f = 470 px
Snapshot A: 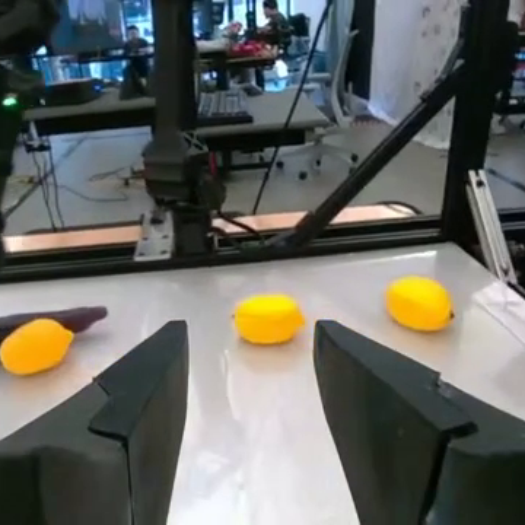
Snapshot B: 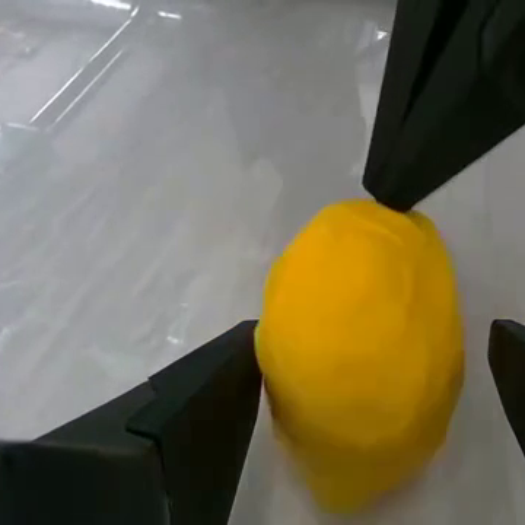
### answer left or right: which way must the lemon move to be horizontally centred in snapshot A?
left

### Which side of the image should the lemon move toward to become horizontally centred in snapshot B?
left

